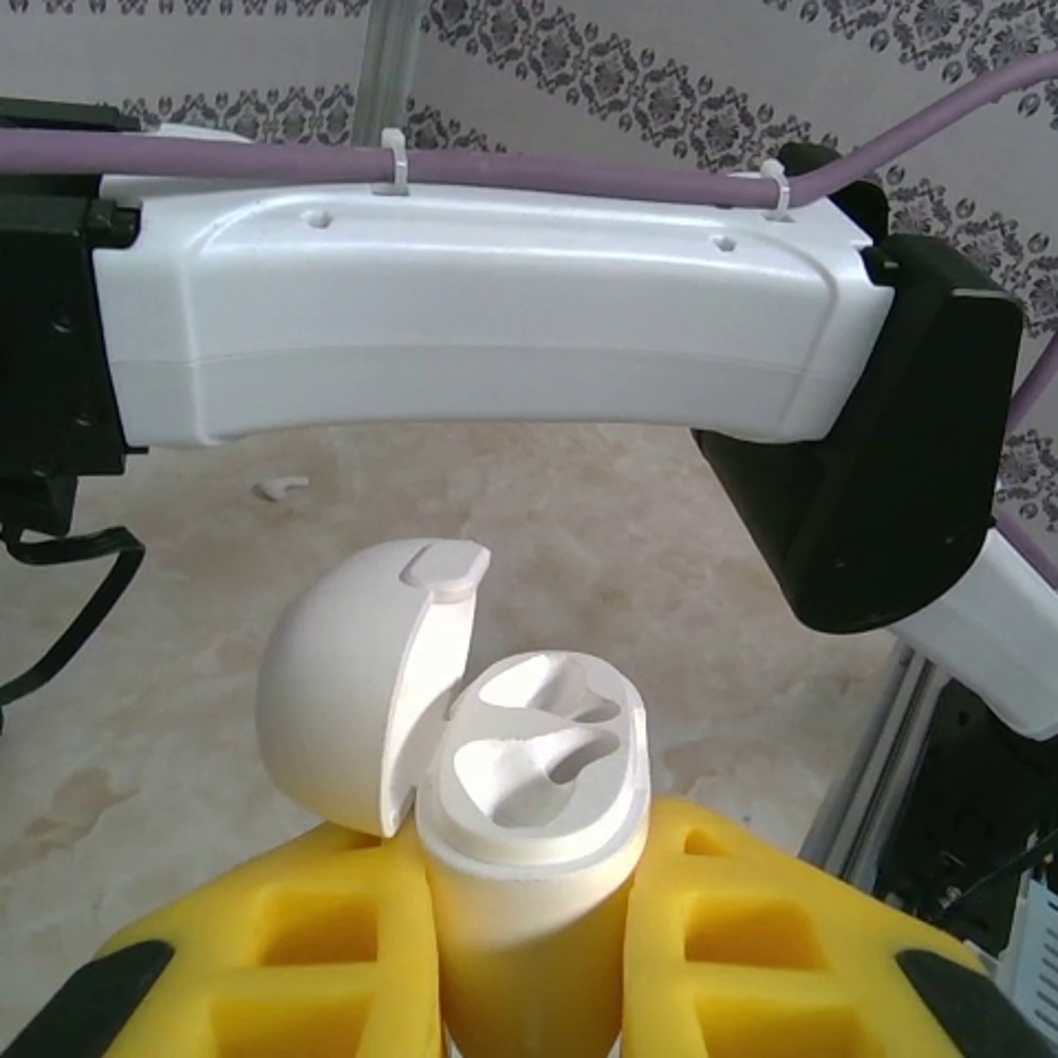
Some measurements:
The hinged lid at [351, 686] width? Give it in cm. 1.6
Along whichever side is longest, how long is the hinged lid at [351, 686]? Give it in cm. 2.9
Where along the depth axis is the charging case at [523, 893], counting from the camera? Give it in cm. 7.0
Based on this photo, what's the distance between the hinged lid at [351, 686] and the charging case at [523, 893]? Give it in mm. 22
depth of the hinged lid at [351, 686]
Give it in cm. 7.0
